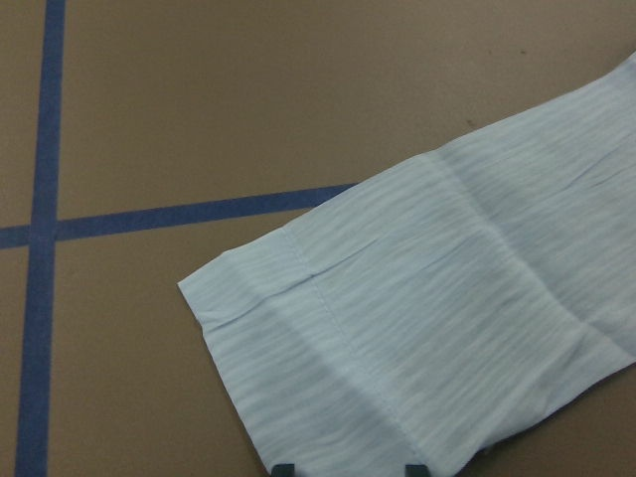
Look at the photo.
Input: What's the camera's distance to the surface at (x=552, y=90)?
a) 6.4 centimeters
b) 26.0 centimeters
c) 12.9 centimeters
Output: b)
Input: Relative to the camera, is the surface at (x=572, y=214) nearer than the surface at (x=25, y=338)?
a) No
b) Yes
Output: a)
Input: Depth to the surface at (x=534, y=229), please.
a) 21.3 centimeters
b) 5.1 centimeters
c) 43.6 centimeters
d) 10.4 centimeters
Output: a)
Input: distance camera the surface at (x=277, y=245)
a) 34.3 centimeters
b) 19.8 centimeters
Output: b)
Input: Checking: how far is the surface at (x=146, y=156) from my camera right now?
a) 21.4 centimeters
b) 7.6 centimeters
c) 4.6 centimeters
d) 12.8 centimeters
Output: a)
Input: I need to know: is the surface at (x=302, y=223) over 12 centimeters from the camera?
a) No
b) Yes
Output: b)
Input: Find the real distance, not the image one, between the surface at (x=302, y=223) and the surface at (x=534, y=229).
a) 16.0 centimeters
b) 10.7 centimeters
Output: b)
